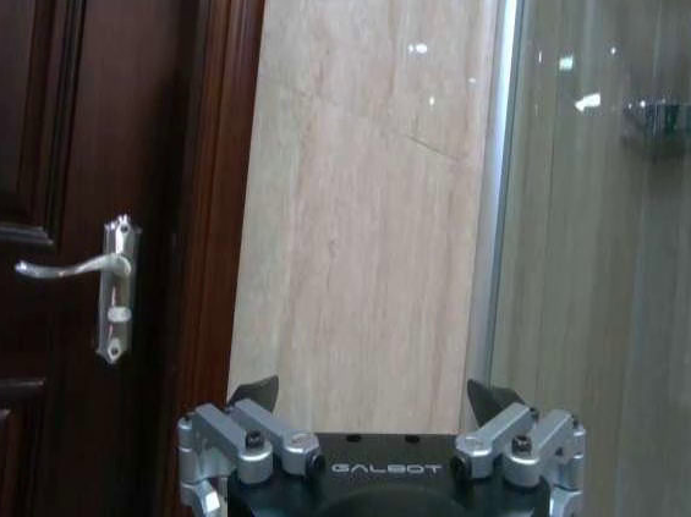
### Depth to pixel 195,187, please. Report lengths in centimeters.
49.8 centimeters

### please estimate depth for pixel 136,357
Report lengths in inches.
21.8 inches

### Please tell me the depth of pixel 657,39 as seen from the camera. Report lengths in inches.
25.0 inches

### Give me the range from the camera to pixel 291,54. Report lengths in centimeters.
57.4 centimeters

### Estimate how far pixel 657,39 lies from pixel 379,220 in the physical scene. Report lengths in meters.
0.501 meters

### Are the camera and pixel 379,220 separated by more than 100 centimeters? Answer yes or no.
No

